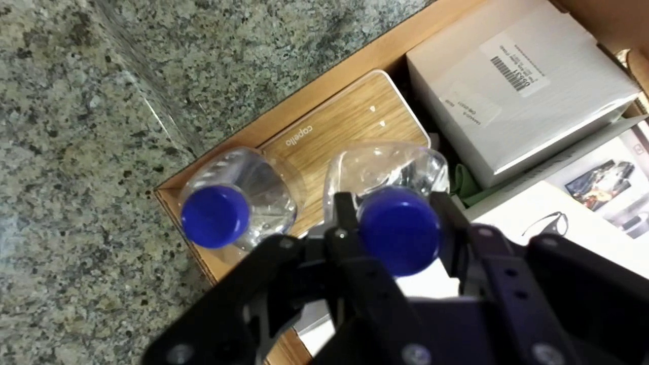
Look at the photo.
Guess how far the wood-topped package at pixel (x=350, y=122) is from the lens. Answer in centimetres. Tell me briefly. 35.2 cm.
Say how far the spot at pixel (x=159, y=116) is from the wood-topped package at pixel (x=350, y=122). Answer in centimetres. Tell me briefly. Best guess: 21.3 cm.
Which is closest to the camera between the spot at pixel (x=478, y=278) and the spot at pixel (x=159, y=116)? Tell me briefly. The spot at pixel (x=478, y=278), it seems.
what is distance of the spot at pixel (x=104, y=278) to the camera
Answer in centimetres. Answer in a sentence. The depth is 40.9 cm.
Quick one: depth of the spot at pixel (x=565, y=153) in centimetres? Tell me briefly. 33.6 cm or so.
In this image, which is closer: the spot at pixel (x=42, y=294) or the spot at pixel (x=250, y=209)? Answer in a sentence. The spot at pixel (x=250, y=209) is closer to the camera.
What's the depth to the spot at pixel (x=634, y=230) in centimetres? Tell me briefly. Looks like 29.5 cm.
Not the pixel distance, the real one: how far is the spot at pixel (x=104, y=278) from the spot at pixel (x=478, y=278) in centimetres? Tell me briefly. roughly 42.5 cm
